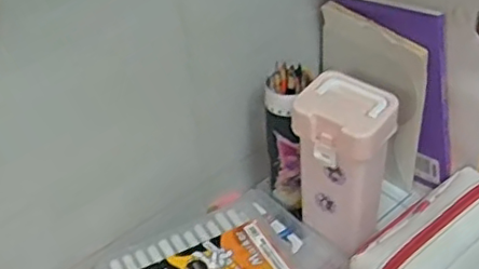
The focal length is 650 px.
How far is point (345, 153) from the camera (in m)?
0.59
